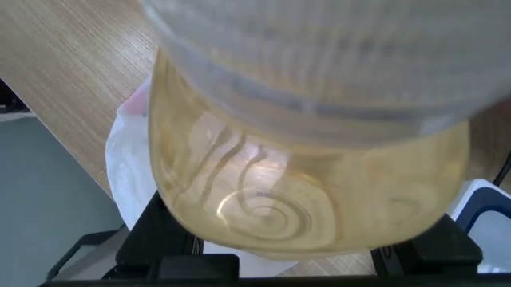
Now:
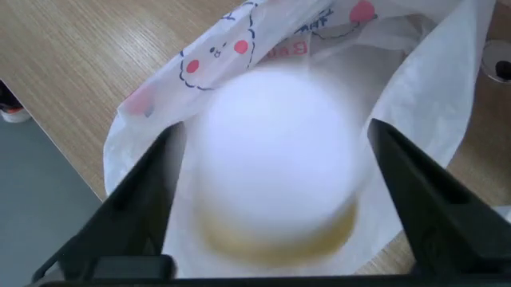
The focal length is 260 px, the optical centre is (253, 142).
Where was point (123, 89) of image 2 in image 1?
[122, 91]
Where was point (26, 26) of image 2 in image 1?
[29, 36]
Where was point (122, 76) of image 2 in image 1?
[121, 79]
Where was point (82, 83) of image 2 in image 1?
[84, 87]
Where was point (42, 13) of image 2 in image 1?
[43, 23]
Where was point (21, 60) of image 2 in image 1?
[27, 69]
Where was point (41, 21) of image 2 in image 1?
[42, 31]
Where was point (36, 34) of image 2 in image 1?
[39, 43]
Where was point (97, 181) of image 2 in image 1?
[103, 176]
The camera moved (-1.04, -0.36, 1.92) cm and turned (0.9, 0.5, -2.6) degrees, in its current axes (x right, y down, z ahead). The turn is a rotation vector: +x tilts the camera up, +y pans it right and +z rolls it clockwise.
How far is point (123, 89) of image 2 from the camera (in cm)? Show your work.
Same point in image 1: (122, 91)
Lens distortion: small
With the camera's turn undone = (122, 91) rotated by (-0.9, -0.5, 2.6) degrees = (122, 89)
Shift in x = 122 - 123 = -1 px, too small to triangulate
Depth by eye ≈ 25.9 cm
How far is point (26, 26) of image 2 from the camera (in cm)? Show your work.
Same point in image 1: (29, 36)
Lens distortion: small
With the camera's turn undone = (29, 36) rotated by (-0.9, -0.5, 2.6) degrees = (31, 30)
Shift in x = 31 - 26 = 5 px, too small to triangulate
Depth by eye ≈ 28.9 cm
